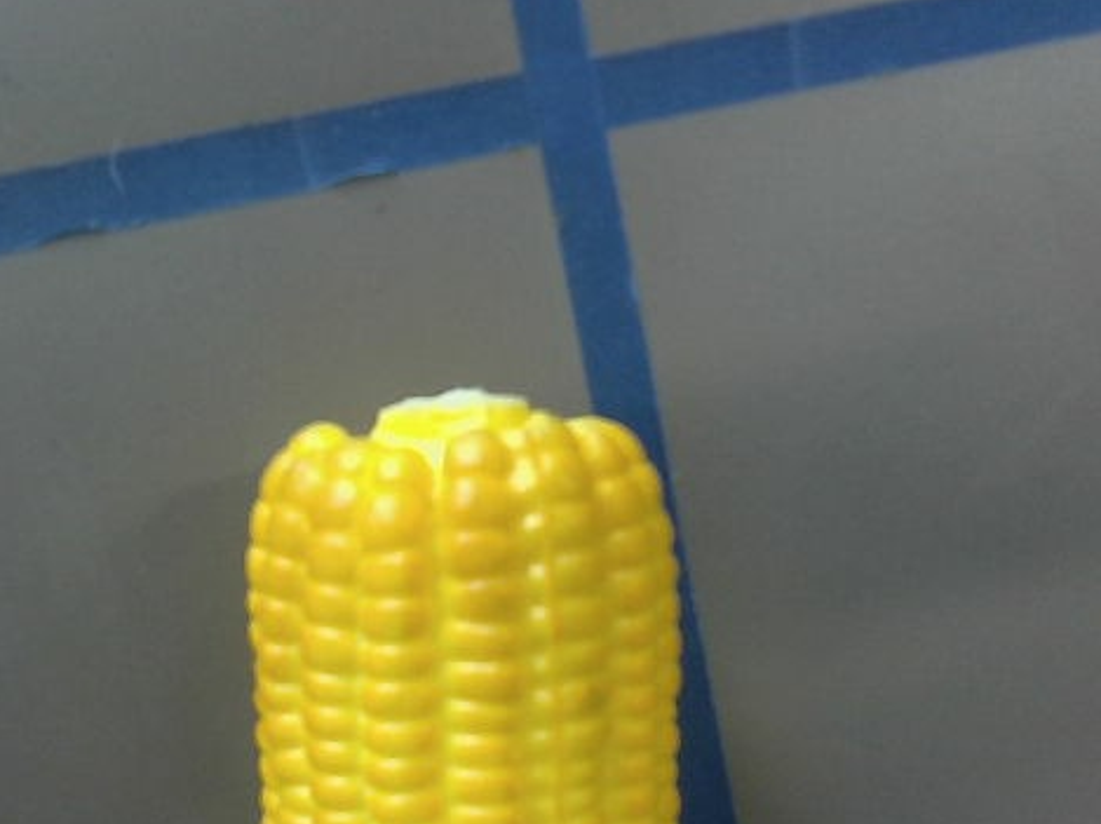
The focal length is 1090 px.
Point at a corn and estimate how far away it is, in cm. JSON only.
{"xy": [465, 635], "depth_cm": 11.2}
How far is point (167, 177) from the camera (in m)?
0.145
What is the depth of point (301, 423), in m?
0.151
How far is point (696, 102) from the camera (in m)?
0.153
